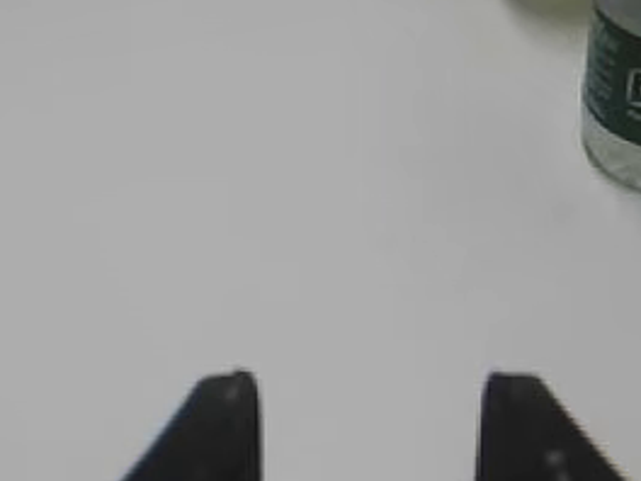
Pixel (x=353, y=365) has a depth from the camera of 415 millimetres.
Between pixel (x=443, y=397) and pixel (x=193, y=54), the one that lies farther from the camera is pixel (x=193, y=54).
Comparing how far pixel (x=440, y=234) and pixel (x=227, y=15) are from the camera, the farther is pixel (x=227, y=15).
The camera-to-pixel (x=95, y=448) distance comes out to 401 millimetres.
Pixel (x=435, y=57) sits 511 millimetres from the camera.
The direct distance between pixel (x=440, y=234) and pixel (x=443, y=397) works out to 70 millimetres.
